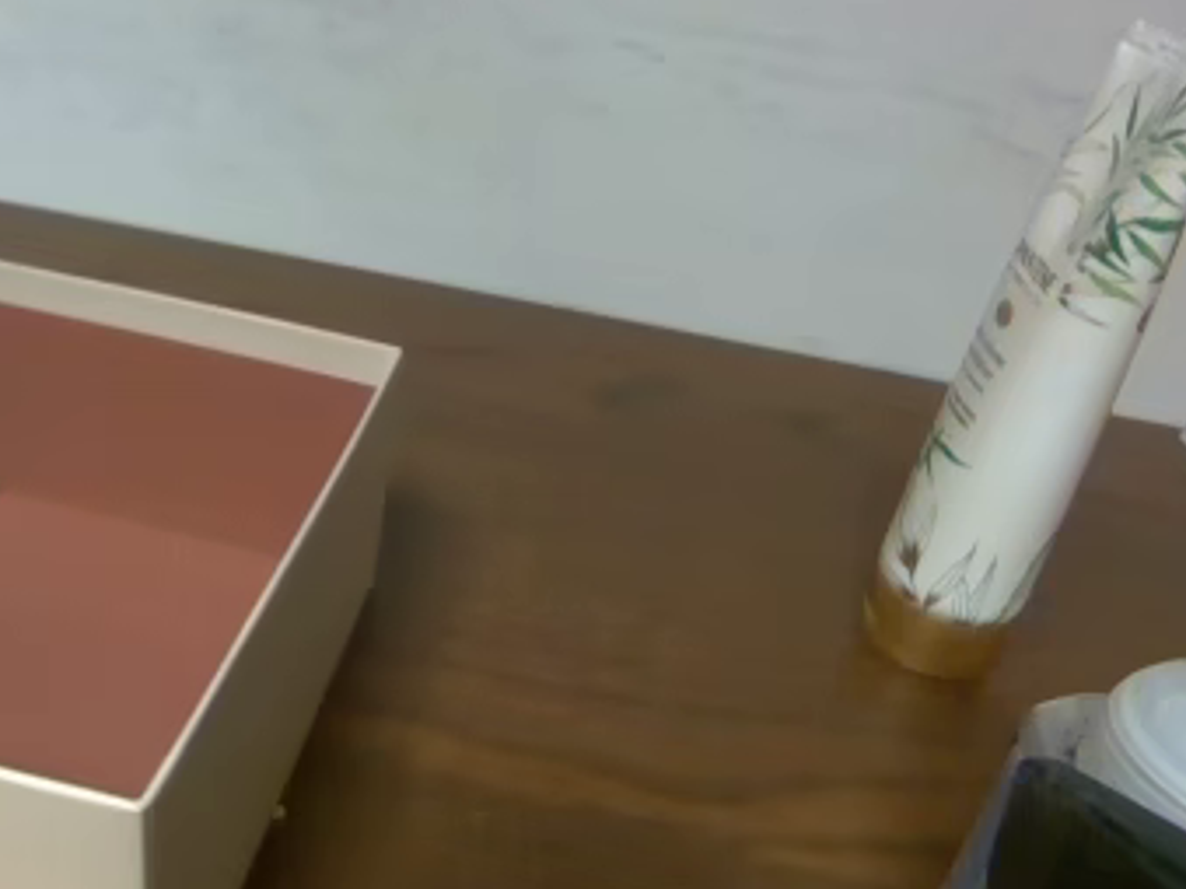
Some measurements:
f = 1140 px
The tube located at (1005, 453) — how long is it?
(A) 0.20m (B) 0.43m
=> A
